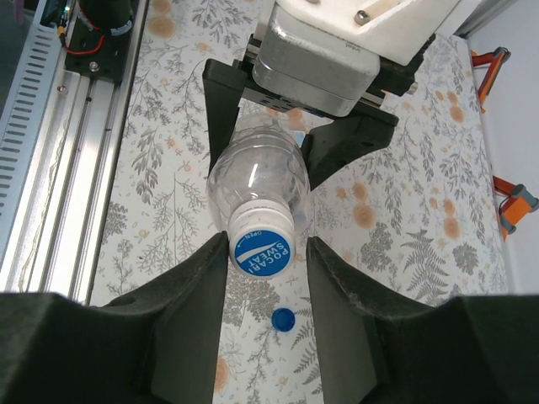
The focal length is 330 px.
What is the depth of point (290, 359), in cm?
44.0
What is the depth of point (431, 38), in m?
0.113
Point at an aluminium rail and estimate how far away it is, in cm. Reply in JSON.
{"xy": [50, 126], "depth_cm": 41.2}
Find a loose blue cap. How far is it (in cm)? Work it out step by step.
Location: (284, 318)
Endpoints: (271, 319), (295, 319)
Apparent span = 295 - 271 = 24 px
Actual span ≈ 3.2 cm
Depth = focal length × actual span / apparent span = 330 × 3.2 / 24 = 44.0 cm
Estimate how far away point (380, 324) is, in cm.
4.8
